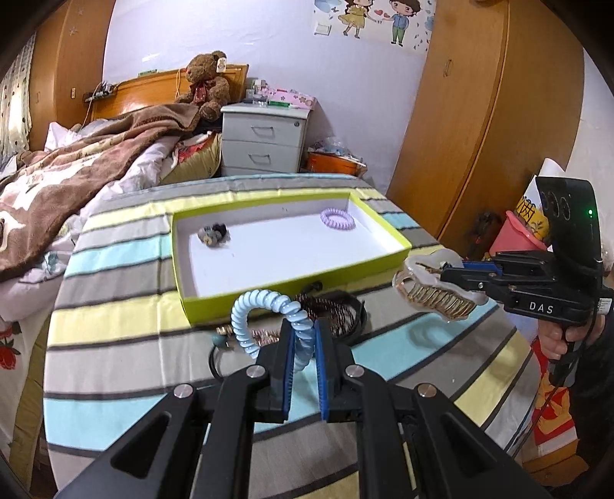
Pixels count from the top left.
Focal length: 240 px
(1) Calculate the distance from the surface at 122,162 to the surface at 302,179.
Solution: 25.1 inches
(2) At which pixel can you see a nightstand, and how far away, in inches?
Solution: 265,142, 38.2 inches
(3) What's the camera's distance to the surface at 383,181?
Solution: 59.1 inches
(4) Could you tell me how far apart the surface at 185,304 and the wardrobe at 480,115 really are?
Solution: 37.3 inches
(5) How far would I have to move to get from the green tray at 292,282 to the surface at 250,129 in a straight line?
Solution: 38.5 inches
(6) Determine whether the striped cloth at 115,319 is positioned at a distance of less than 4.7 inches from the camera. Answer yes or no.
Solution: no
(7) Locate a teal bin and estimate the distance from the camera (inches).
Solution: There isn't a teal bin in this view.
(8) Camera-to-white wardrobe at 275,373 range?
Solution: I don't see the white wardrobe anywhere in the frame.
